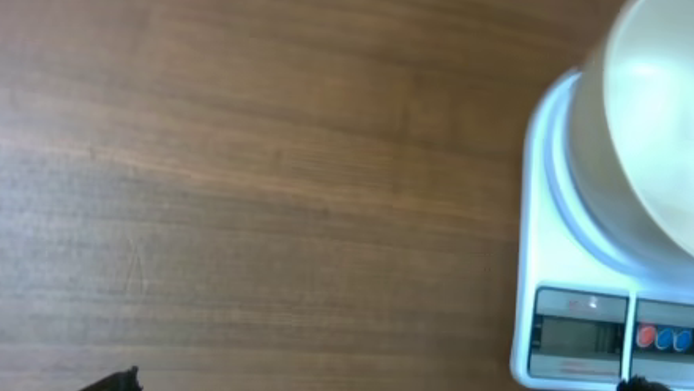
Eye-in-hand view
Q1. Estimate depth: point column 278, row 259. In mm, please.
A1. 300 mm

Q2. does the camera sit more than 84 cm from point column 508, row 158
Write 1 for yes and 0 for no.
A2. 0

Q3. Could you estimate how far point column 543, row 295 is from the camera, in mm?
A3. 299 mm

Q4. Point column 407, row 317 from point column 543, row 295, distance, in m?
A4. 0.084 m

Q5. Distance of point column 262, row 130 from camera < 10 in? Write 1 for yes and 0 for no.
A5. 0

